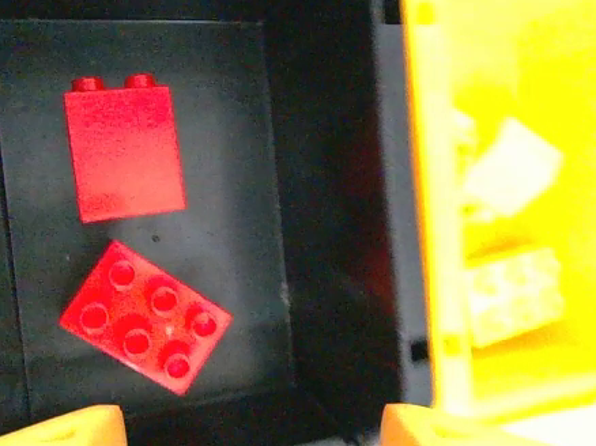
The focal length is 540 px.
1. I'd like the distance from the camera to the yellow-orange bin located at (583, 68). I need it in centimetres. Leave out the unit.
22.7
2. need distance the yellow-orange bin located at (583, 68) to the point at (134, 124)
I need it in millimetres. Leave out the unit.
181
